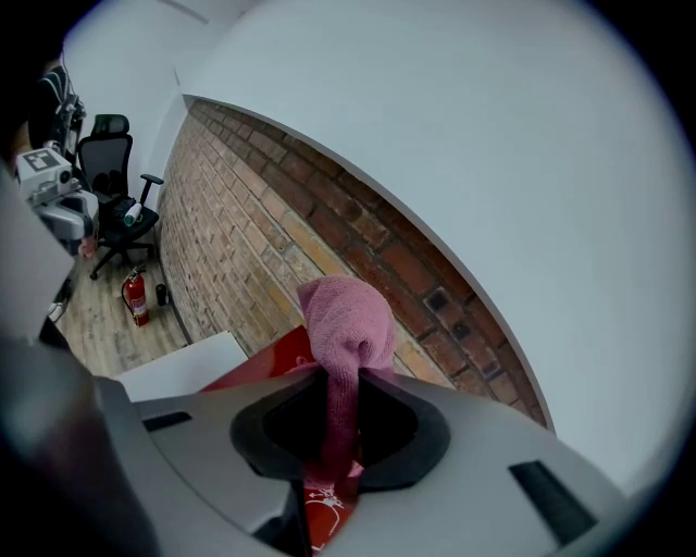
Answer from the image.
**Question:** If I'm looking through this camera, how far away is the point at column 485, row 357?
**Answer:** 256 mm

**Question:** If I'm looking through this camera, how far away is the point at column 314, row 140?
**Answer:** 191 mm

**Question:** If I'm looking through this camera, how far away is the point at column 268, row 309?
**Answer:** 459 mm

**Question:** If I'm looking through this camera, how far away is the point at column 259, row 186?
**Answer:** 410 mm

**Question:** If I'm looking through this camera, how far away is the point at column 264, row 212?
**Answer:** 413 mm

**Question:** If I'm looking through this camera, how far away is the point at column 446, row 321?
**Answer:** 282 mm

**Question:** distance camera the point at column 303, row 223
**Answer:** 370 mm

